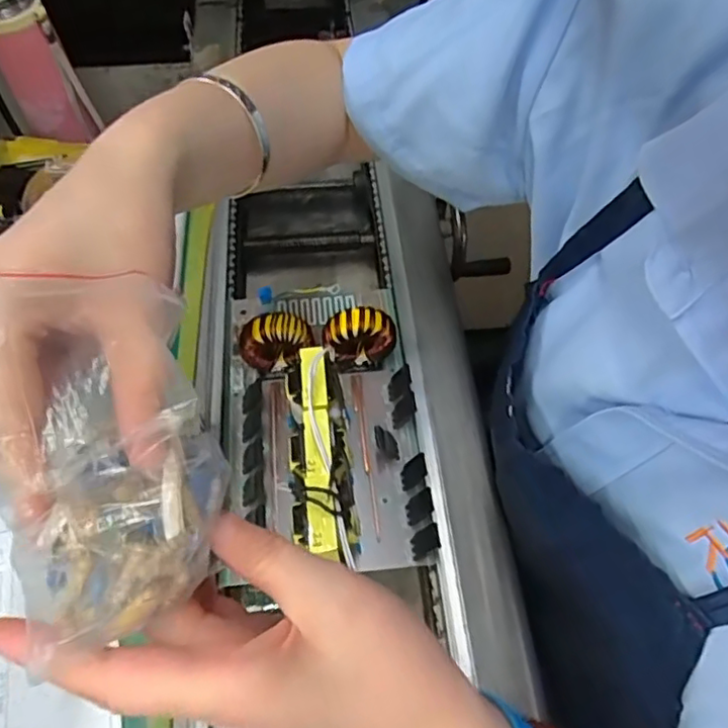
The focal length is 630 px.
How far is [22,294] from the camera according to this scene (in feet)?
0.570

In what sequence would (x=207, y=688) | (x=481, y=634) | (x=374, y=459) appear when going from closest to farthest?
1. (x=207, y=688)
2. (x=481, y=634)
3. (x=374, y=459)

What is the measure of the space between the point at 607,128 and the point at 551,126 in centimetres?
3.2

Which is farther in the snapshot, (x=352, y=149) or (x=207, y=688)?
(x=352, y=149)

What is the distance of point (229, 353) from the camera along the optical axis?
1.585ft

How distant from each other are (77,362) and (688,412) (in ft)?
0.659

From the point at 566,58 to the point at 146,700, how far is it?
285 mm

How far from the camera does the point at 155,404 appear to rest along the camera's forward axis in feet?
0.683

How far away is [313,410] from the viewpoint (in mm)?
396

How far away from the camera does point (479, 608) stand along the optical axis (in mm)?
364

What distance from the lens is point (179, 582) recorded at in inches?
7.68

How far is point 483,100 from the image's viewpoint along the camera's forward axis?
0.303 meters

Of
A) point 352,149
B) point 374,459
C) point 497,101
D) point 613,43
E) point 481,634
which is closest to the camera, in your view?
point 613,43

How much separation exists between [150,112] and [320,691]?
0.716ft

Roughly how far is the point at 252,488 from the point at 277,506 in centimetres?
2.1

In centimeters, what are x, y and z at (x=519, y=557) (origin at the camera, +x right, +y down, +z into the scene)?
(9.0, 11.2, 36.5)

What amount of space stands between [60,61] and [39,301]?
22.14 inches

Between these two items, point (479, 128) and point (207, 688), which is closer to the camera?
point (207, 688)

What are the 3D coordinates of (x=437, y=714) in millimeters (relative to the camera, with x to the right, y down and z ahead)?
(23, 108, 194)

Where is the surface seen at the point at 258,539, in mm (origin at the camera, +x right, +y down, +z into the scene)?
(-36, 59, 211)

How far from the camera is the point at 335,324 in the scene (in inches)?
17.53

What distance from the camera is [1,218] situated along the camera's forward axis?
1.707 ft

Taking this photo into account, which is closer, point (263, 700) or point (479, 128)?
point (263, 700)
